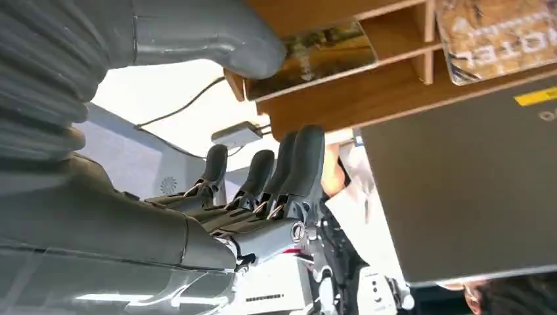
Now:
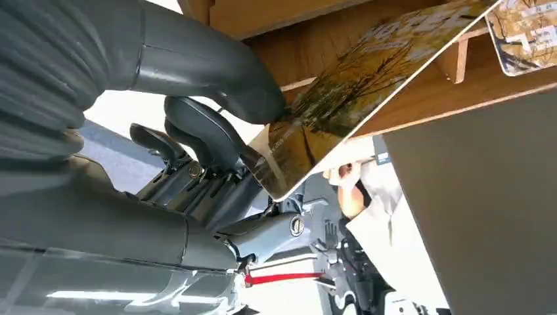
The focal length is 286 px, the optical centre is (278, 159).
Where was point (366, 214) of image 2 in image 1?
[345, 194]
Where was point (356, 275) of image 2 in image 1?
[334, 251]
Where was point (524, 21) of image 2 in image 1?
[470, 40]
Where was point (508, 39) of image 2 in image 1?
[457, 55]
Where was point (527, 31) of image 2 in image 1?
[472, 49]
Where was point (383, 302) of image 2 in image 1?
[358, 276]
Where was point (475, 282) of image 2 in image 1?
[428, 254]
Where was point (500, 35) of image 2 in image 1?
[451, 51]
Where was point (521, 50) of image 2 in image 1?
[466, 64]
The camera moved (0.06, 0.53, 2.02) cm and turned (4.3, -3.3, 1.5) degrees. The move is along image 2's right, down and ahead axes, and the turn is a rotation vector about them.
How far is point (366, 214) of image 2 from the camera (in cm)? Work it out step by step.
Same point in image 1: (345, 194)
Lens distortion: small
Without the rotation = (345, 194) rotated by (-4.3, 3.3, -1.5) degrees = (365, 215)
Disparity in x = 365 - 366 = -1 px, too small to triangulate
Depth by eye ≈ 90.5 cm
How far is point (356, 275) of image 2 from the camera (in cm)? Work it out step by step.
Same point in image 1: (334, 251)
Lens distortion: small
Without the rotation = (334, 251) rotated by (-4.3, 3.3, -1.5) degrees = (356, 275)
Disparity in x = 356 - 356 = 0 px, too small to triangulate
Depth by eye ≈ 192.8 cm
